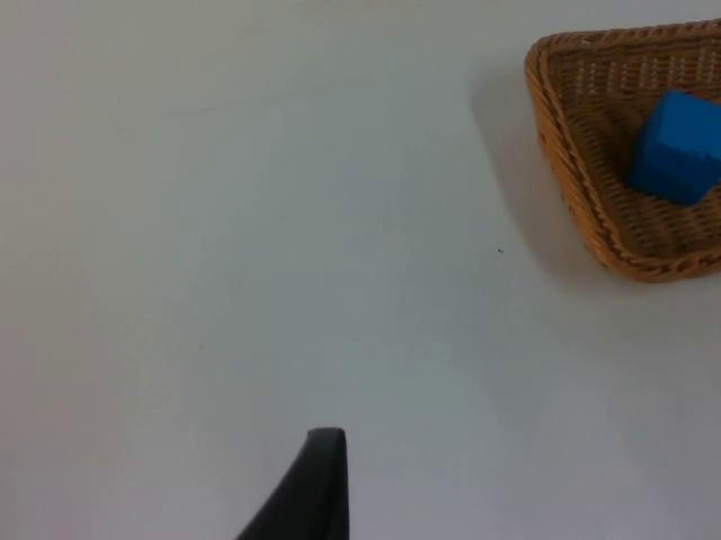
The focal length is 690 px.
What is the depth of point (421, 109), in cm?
54.0
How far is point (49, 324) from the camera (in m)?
0.432
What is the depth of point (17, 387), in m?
0.411
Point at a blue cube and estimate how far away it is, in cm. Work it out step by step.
Pixel: (677, 147)
Edge pixels: (667, 200), (695, 96)
Size in the image = √((695 − 667)² + (200 − 96)²) = 108 px
True size ≈ 7.1 cm
Depth = focal length × true size / size in the image = 690 × 7.1 / 108 = 45.4 cm
